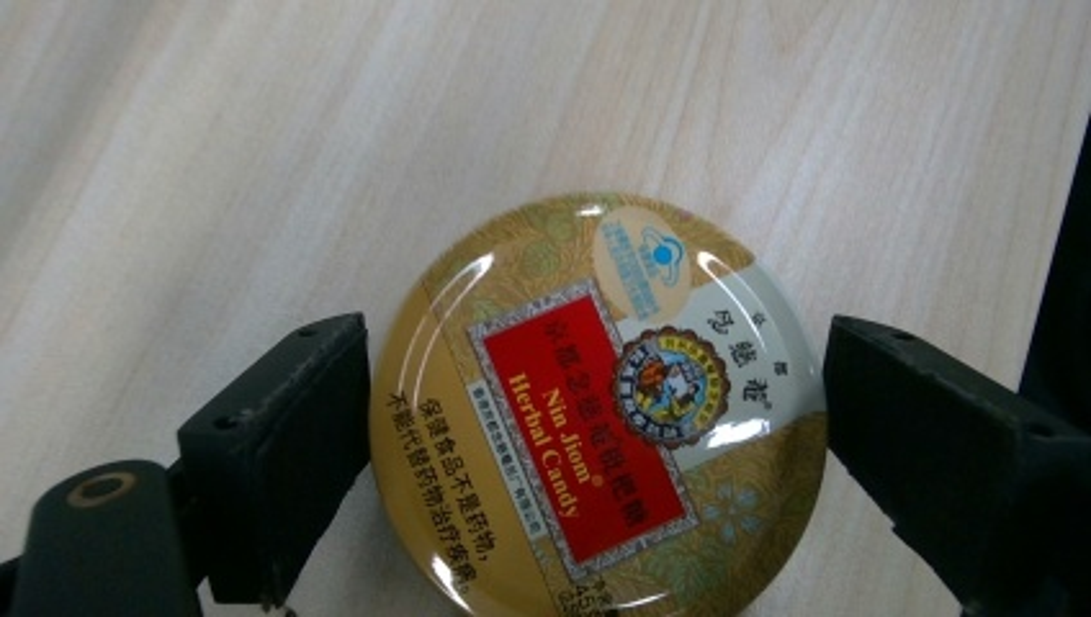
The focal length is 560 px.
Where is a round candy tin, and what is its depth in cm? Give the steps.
Position in the image: (600, 417)
Edges: (374, 403), (822, 403)
Apparent span = 822 - 374 = 448 px
True span ≈ 6.9 cm
Depth = focal length · true span / apparent span = 560 · 6.9 / 448 = 8.6 cm
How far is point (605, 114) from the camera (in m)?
0.12
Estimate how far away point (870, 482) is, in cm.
8.2
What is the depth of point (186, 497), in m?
0.06
